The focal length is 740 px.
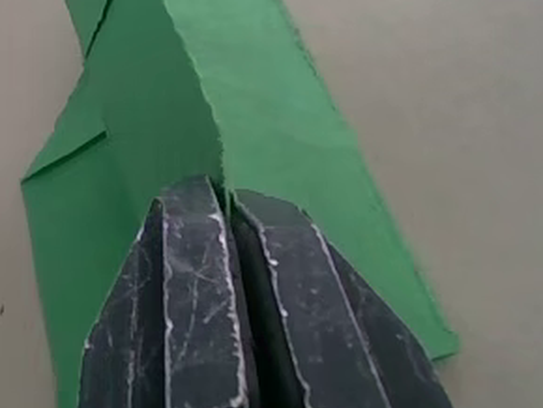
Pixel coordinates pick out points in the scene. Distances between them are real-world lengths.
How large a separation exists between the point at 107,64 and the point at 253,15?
1.31 inches

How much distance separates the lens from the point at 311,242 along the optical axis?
0.078m

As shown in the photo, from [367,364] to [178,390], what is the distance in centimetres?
1.6

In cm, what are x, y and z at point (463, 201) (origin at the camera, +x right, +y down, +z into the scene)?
(3.1, -0.1, 12.8)

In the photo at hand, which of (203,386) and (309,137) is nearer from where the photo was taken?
(203,386)

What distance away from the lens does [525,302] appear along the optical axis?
0.386 ft

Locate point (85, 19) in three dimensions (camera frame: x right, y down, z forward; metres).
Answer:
(-0.044, -0.043, 0.166)

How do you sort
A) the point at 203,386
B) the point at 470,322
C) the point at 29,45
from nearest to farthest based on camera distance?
the point at 203,386
the point at 470,322
the point at 29,45

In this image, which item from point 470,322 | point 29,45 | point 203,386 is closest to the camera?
point 203,386

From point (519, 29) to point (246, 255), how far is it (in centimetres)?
8.7

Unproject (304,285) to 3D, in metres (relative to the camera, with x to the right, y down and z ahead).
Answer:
(0.003, 0.007, 0.071)

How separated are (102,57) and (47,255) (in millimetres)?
45

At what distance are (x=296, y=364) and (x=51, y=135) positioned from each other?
0.384 ft

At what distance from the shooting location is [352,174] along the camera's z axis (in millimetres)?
134

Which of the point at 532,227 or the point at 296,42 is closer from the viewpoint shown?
the point at 532,227

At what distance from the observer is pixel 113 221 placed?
0.474ft

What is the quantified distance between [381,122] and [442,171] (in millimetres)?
15

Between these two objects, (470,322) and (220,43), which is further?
(220,43)

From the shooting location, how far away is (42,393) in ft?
0.451

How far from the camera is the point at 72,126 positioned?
0.534 feet

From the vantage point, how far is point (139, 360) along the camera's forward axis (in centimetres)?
6.3

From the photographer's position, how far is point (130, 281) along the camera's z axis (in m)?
0.072

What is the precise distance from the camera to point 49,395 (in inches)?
5.38
